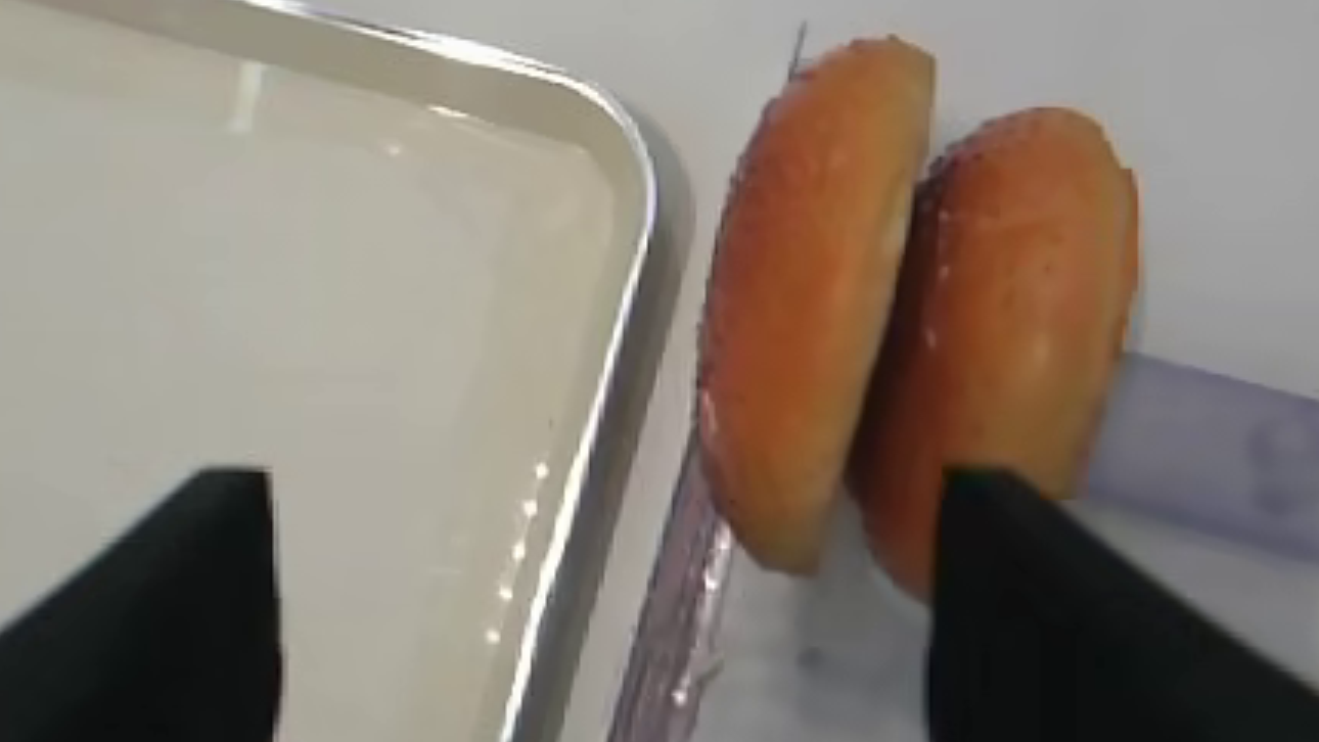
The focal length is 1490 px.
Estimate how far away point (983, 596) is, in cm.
10.7
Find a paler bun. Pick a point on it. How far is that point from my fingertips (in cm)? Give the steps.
Where the fingertips would meet: at (601, 563), depth ≈ 12.2 cm
Paler bun: at (820, 203), depth ≈ 22.5 cm
Forward = object depth - fingertip depth = 22.5 - 12.2 = 10.3 cm
Right of the fingertips ≈ 3.3 cm
Down from the fingertips ≈ -3.3 cm
Distance = √(forward² + right² + down²) = √(10.3² + 3.3² + (-3.3)²) = 11.3 cm
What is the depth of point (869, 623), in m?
0.321
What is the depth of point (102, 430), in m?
0.339
